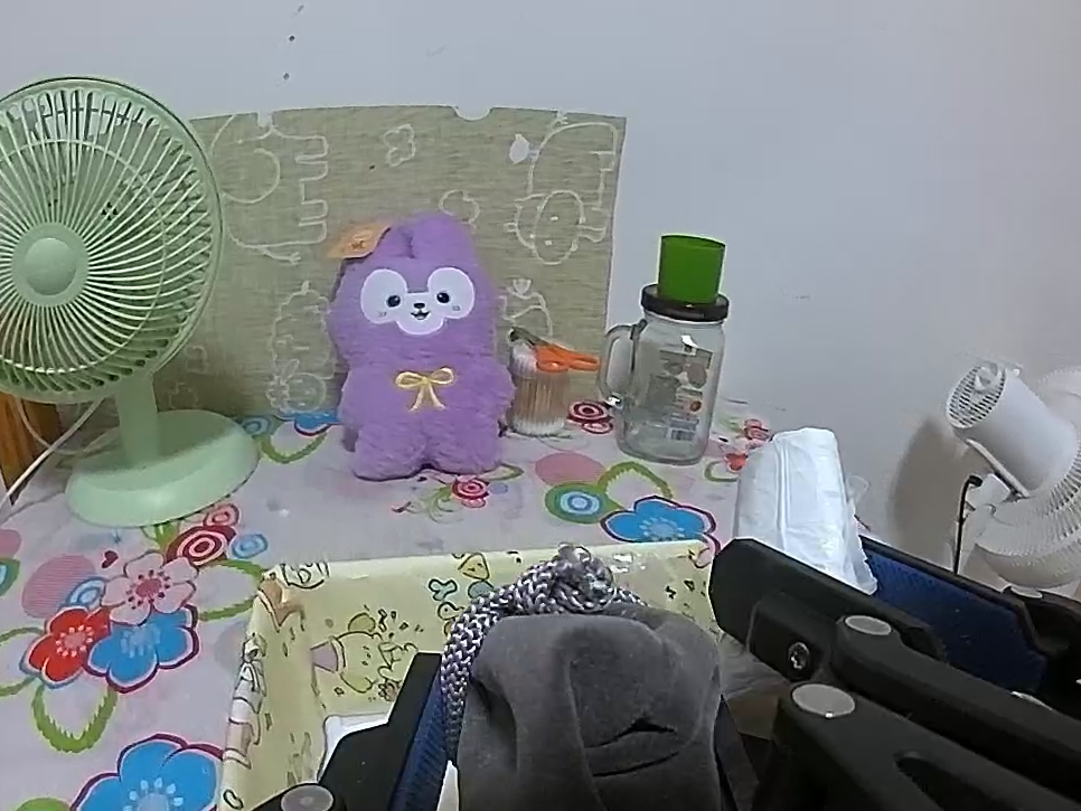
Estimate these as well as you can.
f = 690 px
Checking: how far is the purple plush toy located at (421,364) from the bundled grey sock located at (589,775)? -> Roughly 46.7 cm.
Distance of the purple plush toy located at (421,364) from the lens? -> Estimated at 50.8 cm.
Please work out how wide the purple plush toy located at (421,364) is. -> The purple plush toy located at (421,364): about 12.7 cm.
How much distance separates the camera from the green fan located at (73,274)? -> About 31.2 cm.
